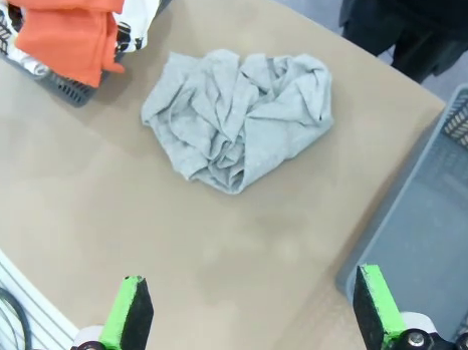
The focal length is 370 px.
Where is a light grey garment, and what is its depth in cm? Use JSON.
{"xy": [242, 117], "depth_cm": 46.3}
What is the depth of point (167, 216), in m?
0.487
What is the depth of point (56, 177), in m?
0.498
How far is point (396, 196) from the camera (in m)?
0.386
